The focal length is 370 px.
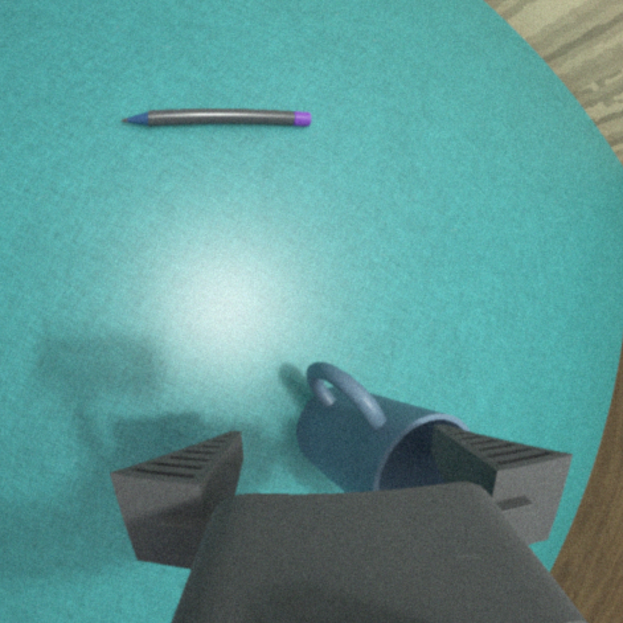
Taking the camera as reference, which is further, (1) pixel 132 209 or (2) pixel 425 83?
(2) pixel 425 83

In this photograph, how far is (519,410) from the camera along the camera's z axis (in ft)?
1.163

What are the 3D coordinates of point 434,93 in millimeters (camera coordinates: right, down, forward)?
(131, -236, 333)

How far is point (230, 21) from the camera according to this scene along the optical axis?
0.255 metres

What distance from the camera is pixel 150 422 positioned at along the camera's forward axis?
227 mm

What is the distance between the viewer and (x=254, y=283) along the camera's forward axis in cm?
25.8

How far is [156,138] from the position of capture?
0.234 meters

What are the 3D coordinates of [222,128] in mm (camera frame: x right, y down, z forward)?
(-69, -139, 252)

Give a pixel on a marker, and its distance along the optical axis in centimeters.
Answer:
(221, 117), 24.0 centimeters

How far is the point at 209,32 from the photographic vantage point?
0.813 feet

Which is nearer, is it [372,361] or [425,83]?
[372,361]

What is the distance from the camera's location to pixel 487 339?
1.108 ft

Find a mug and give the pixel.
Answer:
(363, 443)

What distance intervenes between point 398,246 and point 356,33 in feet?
0.767

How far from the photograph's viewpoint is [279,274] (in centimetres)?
26.5

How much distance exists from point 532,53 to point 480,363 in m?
0.542

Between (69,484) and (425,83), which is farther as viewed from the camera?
(425,83)

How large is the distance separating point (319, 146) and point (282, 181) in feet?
0.158

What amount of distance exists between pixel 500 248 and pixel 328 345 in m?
0.224
